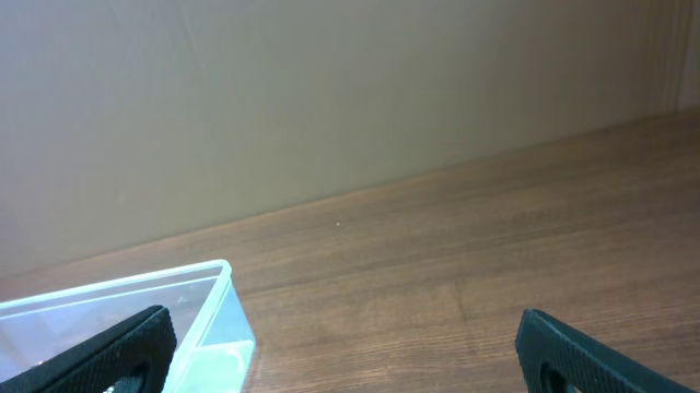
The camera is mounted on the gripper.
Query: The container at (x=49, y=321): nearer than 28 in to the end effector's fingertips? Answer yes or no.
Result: yes
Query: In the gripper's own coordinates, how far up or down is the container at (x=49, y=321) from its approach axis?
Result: down by 7.9 in
